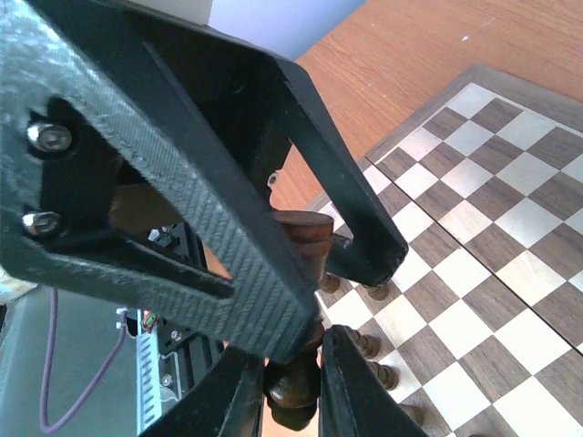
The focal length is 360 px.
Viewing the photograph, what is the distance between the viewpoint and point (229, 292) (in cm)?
6.9

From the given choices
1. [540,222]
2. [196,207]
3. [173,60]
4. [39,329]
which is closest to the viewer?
[196,207]

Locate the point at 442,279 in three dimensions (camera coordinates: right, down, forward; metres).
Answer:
(0.115, 0.048, 0.269)

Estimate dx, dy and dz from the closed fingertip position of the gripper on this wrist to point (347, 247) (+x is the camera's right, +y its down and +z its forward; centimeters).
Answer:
(1.6, -2.3, 1.3)

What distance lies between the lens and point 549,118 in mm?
284

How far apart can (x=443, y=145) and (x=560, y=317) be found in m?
0.17

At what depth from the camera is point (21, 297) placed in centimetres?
75.6

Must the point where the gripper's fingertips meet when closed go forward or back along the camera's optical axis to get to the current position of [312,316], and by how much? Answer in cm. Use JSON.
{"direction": "back", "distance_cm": 3.4}

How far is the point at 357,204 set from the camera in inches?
4.06

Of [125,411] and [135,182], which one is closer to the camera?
[135,182]

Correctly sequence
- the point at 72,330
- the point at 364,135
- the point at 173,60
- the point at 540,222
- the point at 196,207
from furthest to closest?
the point at 72,330 → the point at 364,135 → the point at 540,222 → the point at 173,60 → the point at 196,207

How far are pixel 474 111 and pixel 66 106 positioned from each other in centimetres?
34.1

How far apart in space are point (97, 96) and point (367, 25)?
56.1cm

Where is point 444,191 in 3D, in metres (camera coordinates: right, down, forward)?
(0.131, -0.022, 0.304)

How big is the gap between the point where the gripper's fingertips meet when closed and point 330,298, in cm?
22.6

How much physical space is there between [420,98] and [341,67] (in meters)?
0.16

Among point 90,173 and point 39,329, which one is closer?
point 90,173

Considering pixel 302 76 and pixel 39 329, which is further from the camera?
pixel 39 329

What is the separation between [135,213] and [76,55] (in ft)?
0.21

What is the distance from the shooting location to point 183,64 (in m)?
0.10

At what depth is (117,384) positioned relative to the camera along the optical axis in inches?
18.02

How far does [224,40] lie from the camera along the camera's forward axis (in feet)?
0.34

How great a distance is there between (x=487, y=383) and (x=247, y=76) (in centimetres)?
23.1

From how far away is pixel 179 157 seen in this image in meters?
0.06

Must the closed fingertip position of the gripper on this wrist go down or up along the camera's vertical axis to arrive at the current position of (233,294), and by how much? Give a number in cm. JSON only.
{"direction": "up", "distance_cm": 1.8}

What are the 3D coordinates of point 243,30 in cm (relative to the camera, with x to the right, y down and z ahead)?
(-7.9, -31.2, 59.3)

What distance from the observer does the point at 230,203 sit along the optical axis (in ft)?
0.21
